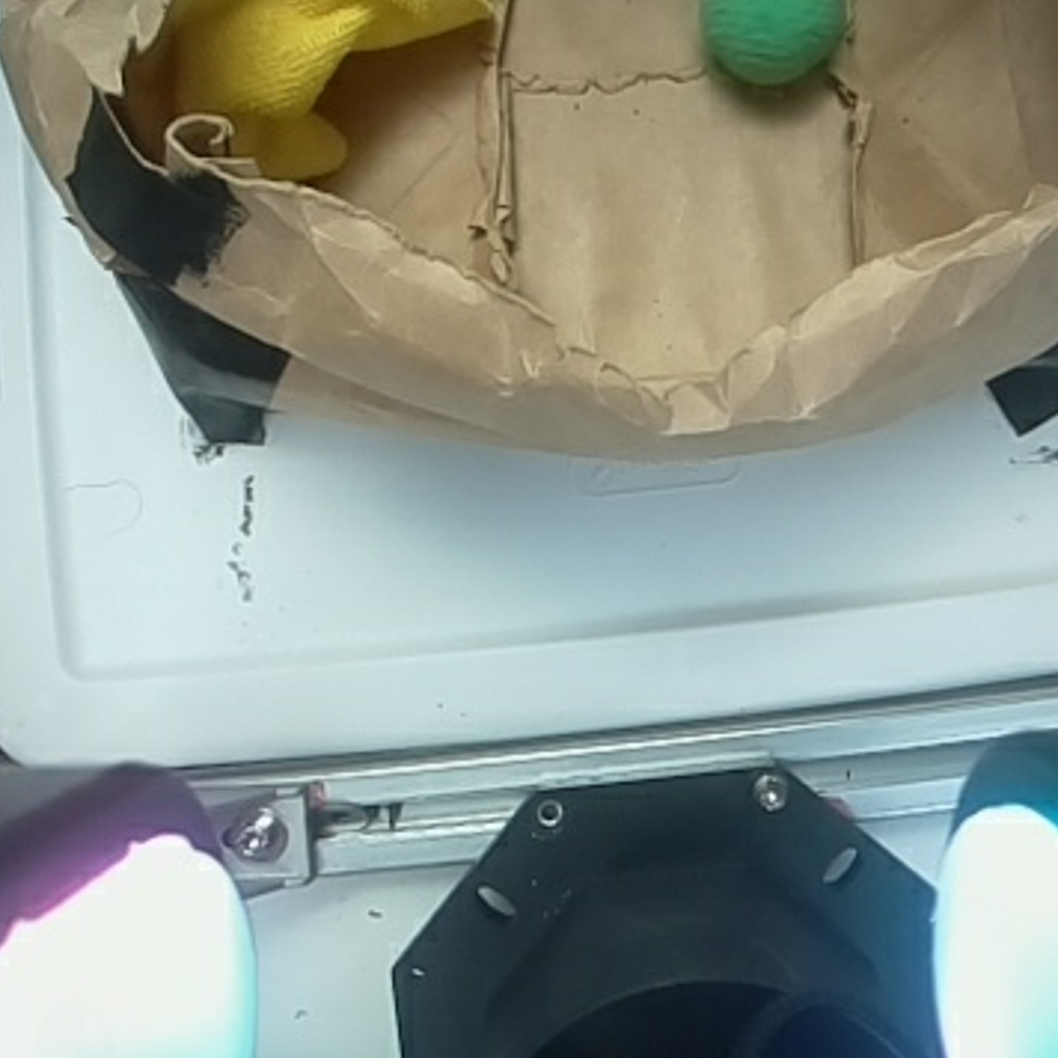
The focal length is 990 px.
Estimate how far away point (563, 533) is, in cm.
29.4
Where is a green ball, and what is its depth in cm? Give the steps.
Location: (774, 7)
Edges: (699, 10), (848, 10)
Span in pixels = 848 - 699 = 149 px
Actual span ≈ 4.4 cm
Depth = focal length · actual span / span in pixels = 990 · 4.4 / 149 = 29.2 cm
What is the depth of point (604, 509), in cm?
29.4
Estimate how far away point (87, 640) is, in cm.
29.6
